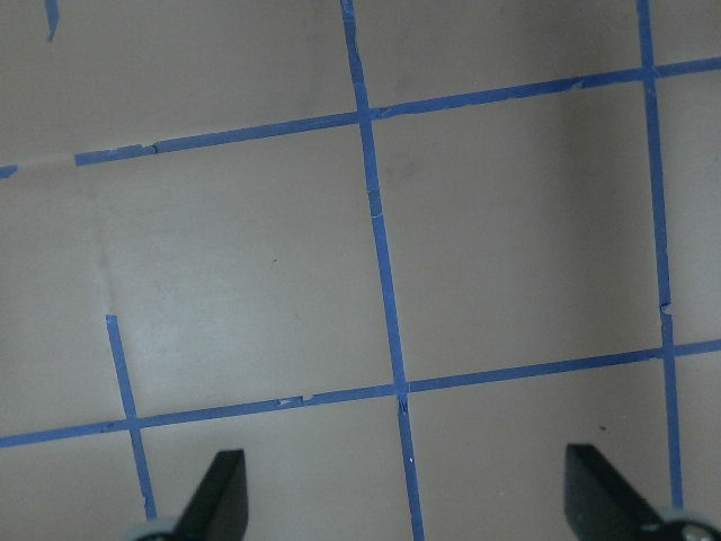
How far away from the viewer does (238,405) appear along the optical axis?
1.552ft

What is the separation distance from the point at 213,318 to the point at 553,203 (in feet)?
1.029

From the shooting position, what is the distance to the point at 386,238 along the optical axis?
0.453 metres

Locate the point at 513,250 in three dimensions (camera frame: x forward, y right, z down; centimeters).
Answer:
(45.3, 12.7, -1.4)

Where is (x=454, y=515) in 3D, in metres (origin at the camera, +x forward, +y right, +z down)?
(0.485, 0.082, 0.232)

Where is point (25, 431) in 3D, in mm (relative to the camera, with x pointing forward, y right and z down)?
(477, -315, 151)

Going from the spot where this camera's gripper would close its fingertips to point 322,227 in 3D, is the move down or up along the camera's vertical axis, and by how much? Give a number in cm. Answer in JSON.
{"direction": "up", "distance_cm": 9.5}

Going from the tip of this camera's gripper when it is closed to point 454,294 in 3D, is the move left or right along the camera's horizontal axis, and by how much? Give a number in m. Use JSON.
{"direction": "right", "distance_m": 0.066}

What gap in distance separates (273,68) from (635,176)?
1.052ft

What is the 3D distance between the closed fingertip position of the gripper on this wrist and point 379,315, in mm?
302

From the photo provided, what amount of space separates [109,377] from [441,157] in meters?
0.354

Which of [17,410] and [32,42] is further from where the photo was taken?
[17,410]

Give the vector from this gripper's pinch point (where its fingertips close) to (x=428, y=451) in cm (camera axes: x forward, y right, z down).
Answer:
(31.8, 4.6, 10.9)

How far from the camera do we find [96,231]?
0.454 meters

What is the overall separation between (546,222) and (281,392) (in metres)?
0.279

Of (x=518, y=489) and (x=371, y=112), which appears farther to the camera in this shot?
(x=518, y=489)

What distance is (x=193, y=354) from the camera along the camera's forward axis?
0.467 meters

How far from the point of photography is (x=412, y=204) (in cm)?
44.9

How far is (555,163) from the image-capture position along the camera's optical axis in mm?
443

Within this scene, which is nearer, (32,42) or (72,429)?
(32,42)

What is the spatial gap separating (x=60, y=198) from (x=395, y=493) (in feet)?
1.308

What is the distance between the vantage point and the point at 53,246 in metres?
0.455

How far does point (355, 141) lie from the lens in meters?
0.442

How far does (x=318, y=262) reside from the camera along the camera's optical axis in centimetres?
45.6

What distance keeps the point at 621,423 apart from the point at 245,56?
1.514 feet
